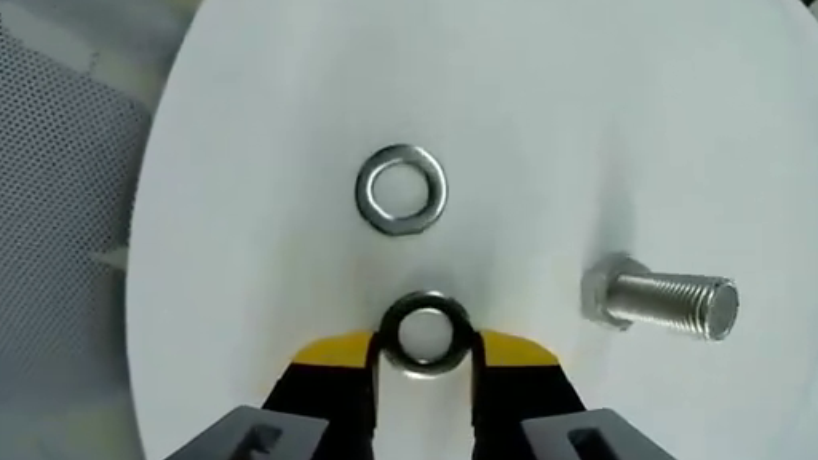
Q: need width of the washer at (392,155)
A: The washer at (392,155): about 3.4 cm.
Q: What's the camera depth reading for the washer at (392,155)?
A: Approximately 13.0 cm.
